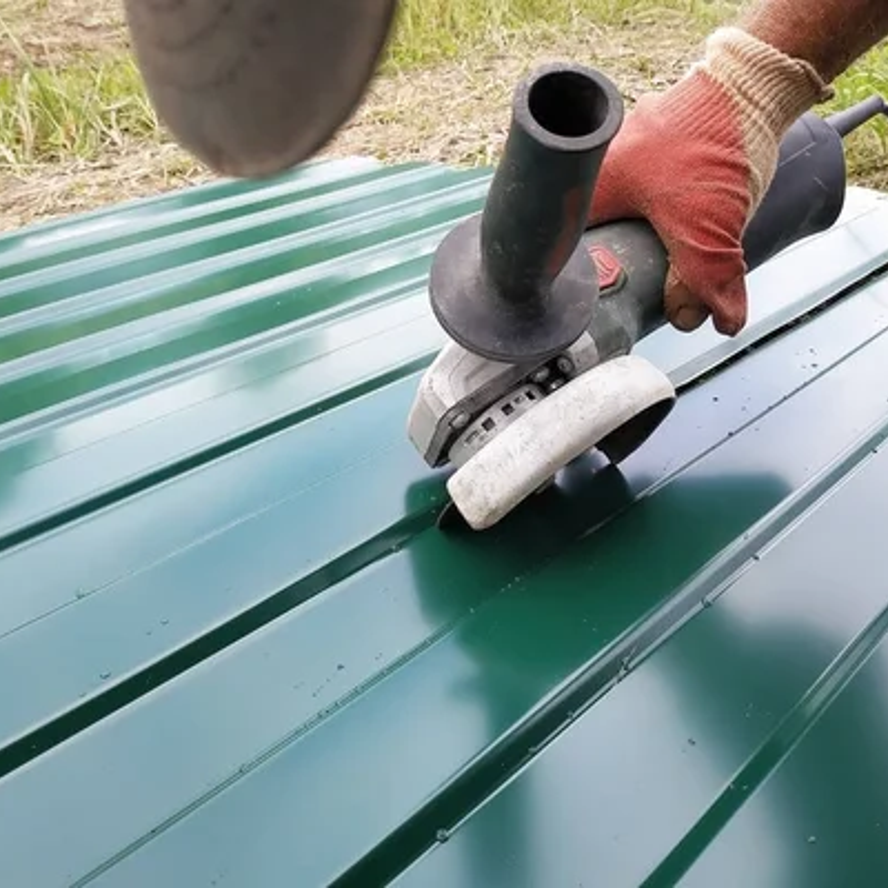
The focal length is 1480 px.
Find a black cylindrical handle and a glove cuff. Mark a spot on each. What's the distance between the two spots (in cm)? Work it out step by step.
Black cylindrical handle: pixel (547, 180), depth ≈ 58.9 cm
Glove cuff: pixel (762, 96), depth ≈ 67.2 cm
Gap across the image ≈ 11.9 cm
Depth gap = 67.2 − 58.9 = 8.3 cm
Straight-line distance = √(gap across the image² + depth gap²) = √(11.9² + 8.3²) = 14.5 cm
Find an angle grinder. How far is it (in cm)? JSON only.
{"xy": [573, 296], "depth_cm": 65.9}
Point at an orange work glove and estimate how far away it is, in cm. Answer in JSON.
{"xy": [707, 169], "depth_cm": 67.2}
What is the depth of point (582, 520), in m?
0.707
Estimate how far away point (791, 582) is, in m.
0.662
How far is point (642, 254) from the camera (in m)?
0.696
